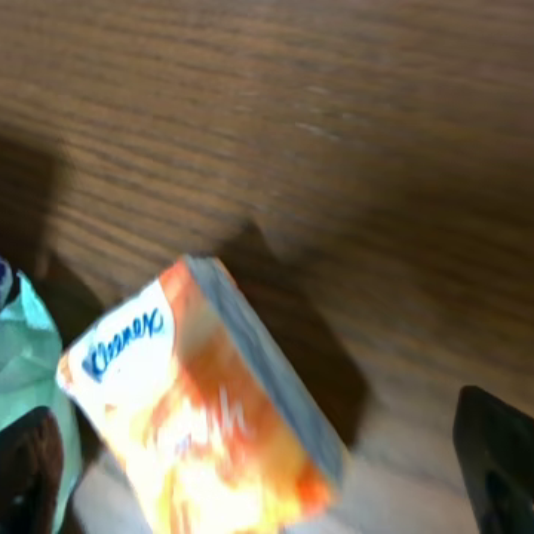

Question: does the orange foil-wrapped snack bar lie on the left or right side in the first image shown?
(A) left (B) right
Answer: A

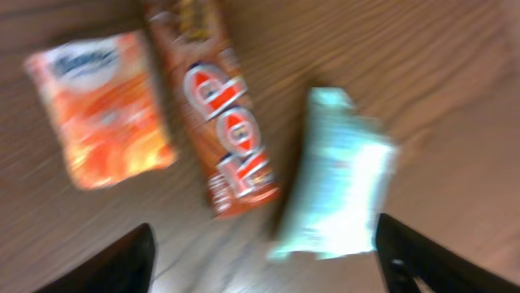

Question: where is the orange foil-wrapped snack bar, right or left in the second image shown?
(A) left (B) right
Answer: A

